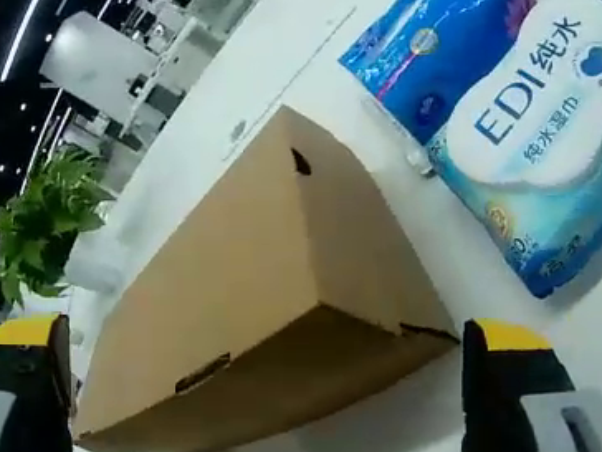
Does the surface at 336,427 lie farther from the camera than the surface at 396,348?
Yes
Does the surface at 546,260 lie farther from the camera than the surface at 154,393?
No
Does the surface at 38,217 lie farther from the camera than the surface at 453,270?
Yes
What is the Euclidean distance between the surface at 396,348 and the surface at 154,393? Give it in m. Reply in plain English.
Roughly 0.112 m.
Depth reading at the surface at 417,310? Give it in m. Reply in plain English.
Maybe 0.142 m.
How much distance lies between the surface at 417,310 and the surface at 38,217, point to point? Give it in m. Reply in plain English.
Straight line: 0.710 m.
